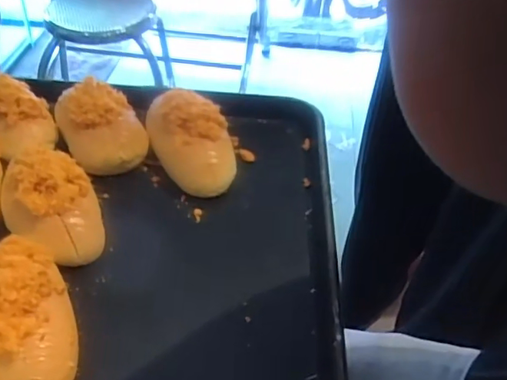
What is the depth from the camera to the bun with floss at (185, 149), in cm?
51.7
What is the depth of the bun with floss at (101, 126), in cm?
54.4
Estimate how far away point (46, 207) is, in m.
0.42
